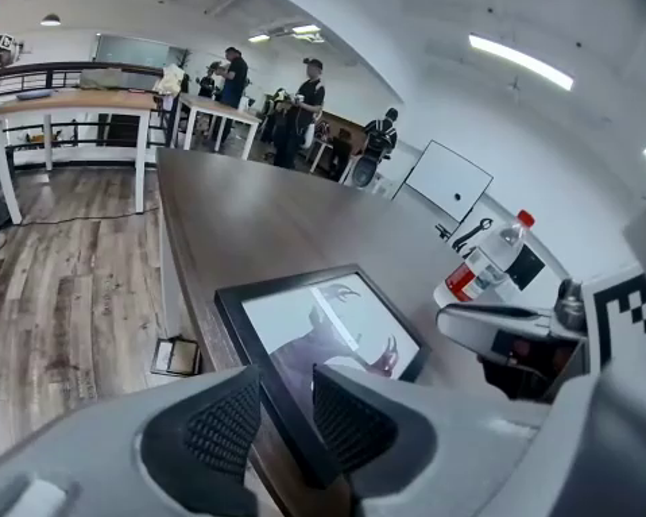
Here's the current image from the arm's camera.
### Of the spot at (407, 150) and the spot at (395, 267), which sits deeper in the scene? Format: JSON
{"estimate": "spot at (407, 150)"}

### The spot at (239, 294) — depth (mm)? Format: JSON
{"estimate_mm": 157}

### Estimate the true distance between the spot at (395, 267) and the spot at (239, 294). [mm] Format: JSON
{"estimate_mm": 313}

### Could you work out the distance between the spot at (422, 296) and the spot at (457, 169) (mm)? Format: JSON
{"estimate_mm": 3632}

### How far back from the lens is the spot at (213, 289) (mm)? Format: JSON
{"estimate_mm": 161}

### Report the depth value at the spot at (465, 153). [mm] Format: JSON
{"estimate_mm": 2877}

